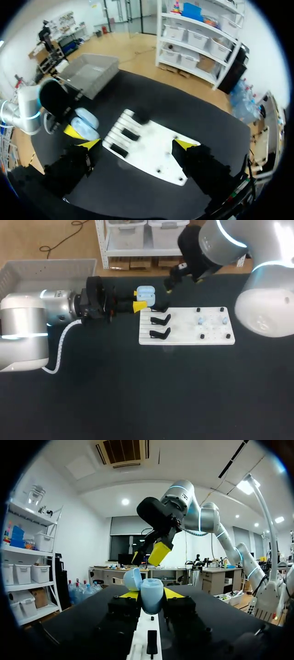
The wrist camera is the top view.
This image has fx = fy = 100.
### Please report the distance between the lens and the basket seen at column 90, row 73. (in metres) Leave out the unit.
0.492

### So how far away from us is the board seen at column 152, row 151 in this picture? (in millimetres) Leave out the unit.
273

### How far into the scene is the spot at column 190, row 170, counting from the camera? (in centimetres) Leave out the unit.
6.0

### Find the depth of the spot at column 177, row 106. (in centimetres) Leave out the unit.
35.6

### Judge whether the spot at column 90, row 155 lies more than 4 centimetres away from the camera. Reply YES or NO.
YES

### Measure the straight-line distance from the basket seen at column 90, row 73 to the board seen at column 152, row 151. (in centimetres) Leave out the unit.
52.1

